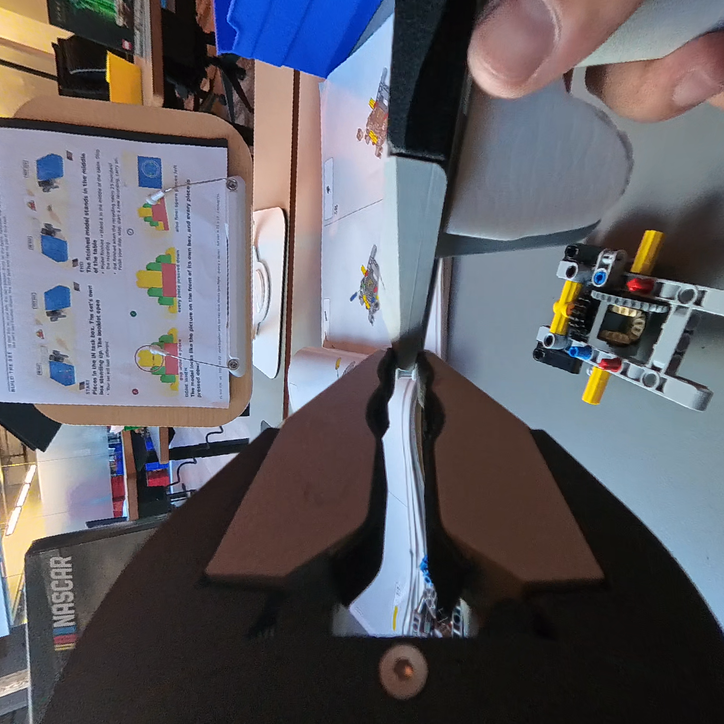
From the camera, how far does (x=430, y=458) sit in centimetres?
8.7

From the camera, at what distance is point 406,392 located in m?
0.268

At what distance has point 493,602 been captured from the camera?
6.2 cm

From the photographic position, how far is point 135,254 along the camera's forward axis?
18.77 inches

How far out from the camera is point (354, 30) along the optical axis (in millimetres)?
362

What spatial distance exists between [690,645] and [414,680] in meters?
0.039

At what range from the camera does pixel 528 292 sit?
0.216m

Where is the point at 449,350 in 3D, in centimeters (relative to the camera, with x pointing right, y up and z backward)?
(6.2, 0.7, -27.1)

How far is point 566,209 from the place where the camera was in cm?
10.1

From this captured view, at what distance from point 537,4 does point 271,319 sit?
0.522 m

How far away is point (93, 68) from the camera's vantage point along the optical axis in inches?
100.40

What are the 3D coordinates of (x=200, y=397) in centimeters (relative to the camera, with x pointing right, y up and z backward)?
(-18.1, -4.4, -48.5)

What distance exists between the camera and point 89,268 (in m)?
0.478

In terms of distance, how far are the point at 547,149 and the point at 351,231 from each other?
11.42 inches

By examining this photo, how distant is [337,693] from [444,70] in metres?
0.112

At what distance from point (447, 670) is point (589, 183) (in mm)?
108

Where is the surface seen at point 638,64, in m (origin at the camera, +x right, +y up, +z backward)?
(0.072, 0.077, -0.102)
